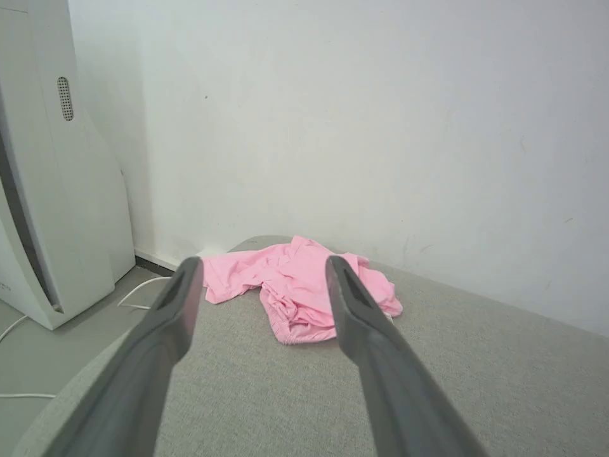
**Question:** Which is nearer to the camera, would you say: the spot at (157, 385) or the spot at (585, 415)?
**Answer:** That's the spot at (157, 385).

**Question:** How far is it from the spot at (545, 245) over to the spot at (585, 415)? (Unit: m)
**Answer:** I'd say 0.352 meters.

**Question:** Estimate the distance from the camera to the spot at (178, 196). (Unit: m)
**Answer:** It's about 0.877 meters away.

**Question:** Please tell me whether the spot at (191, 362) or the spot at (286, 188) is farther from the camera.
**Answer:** I'd go with the spot at (286, 188).

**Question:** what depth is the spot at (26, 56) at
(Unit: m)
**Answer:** 0.504 meters, roughly.

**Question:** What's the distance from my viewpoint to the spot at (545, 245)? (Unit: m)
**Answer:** Looks like 0.596 meters.

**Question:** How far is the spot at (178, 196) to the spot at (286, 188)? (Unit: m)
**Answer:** Just about 0.348 meters.

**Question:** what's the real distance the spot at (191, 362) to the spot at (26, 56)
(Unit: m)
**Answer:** 0.623 meters or so.

